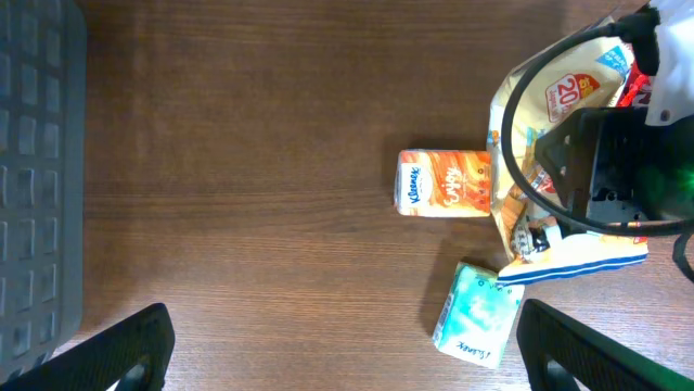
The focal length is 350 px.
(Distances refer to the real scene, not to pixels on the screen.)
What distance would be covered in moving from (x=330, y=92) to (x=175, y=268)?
0.212m

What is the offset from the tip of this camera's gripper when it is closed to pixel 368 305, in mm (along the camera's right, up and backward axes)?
(19, -64, -220)

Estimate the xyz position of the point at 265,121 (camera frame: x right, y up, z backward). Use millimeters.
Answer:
(-75, 68, -319)

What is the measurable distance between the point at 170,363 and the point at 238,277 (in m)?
0.099

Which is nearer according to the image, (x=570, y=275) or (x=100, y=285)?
(x=570, y=275)

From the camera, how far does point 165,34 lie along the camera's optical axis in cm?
32.1

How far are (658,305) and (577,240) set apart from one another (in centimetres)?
13.5

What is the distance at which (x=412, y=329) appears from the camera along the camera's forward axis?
1.030 ft

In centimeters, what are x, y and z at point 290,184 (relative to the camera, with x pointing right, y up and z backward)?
(-5.2, 1.1, -31.7)

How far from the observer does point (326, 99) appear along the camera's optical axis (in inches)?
12.52

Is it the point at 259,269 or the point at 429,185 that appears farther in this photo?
the point at 259,269

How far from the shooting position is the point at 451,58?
0.317m

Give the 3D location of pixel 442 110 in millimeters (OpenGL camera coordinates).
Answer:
(86, 77, -316)

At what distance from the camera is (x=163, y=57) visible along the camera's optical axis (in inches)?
12.63

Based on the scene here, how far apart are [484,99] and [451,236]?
0.415 ft

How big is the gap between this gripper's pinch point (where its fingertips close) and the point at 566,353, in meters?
0.052

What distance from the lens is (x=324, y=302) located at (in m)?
0.315

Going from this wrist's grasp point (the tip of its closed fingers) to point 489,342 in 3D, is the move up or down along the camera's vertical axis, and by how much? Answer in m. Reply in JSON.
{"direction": "down", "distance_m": 0.085}

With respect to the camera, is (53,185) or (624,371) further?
(53,185)

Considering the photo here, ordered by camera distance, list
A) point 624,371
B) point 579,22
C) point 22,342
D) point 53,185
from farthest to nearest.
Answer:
point 579,22 → point 53,185 → point 22,342 → point 624,371

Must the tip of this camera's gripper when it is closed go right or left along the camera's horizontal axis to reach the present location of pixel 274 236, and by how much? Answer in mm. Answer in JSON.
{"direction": "left", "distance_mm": 64}

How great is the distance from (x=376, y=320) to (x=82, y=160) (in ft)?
0.999

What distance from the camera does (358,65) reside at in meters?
0.318

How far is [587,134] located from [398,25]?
0.191 metres

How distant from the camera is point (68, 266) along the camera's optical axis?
29.2 cm

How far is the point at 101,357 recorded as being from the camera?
6.9 cm

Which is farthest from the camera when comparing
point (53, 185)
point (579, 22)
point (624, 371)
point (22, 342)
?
point (579, 22)
